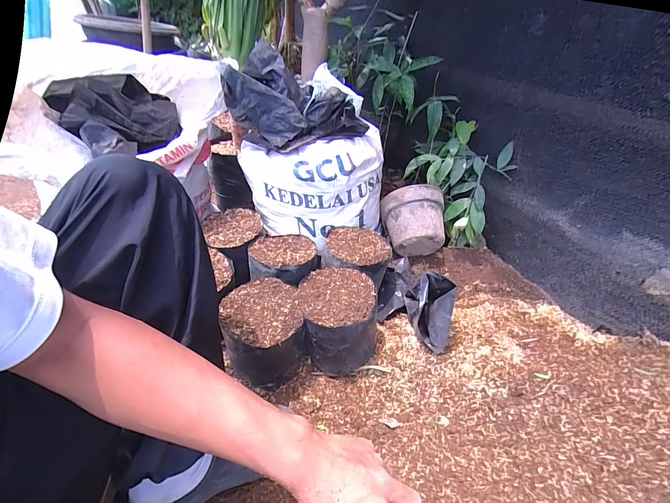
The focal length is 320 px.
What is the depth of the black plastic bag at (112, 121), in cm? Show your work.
Edges: (58, 120), (178, 114)
Actual size ≈ 26.6 cm
Apparent size = √((178 − 58)² + (120 − 114)²) = 120 px
Distance = focal length × actual size ÷ apparent size = 320 × 26.6 ÷ 120 = 70.9 cm
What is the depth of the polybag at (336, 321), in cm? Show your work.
Edges: (335, 266), (335, 376)
Actual size ≈ 22.7 cm
Apparent size = 376 − 266 = 110 px
Distance = focal length × actual size ÷ apparent size = 320 × 22.7 ÷ 110 = 66.0 cm
